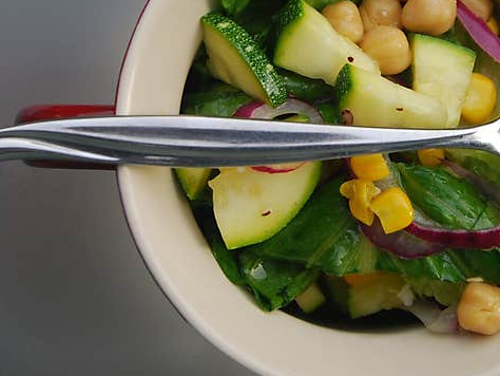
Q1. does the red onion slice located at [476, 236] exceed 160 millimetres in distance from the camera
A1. yes

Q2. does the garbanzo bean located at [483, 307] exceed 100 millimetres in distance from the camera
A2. yes

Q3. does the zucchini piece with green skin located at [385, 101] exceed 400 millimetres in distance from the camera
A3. no

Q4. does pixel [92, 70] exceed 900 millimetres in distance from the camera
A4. no

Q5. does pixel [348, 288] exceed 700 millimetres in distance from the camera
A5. no

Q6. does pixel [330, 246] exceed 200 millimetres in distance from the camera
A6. yes

